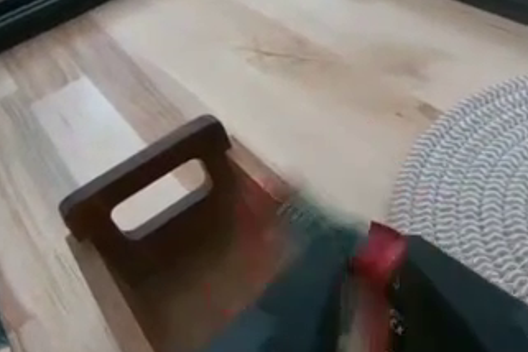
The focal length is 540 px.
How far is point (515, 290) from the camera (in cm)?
20.0
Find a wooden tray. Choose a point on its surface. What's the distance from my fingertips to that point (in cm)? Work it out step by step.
Where the fingertips would meet: pixel (369, 253), depth: about 10.9 cm
Wooden tray: pixel (178, 272), depth: about 23.1 cm
Ahead = object depth - fingertip depth = 23.1 - 10.9 = 12.2 cm
Right of the fingertips: about -7.1 cm
Down from the fingertips: about 2.9 cm
Distance = sqrt(ahead^2 + right^2 + down^2) = sqrt(12.2^2 + (-7.1)^2 + 2.9^2) = 14.4 cm
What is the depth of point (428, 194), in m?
0.240
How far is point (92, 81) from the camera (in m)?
0.383
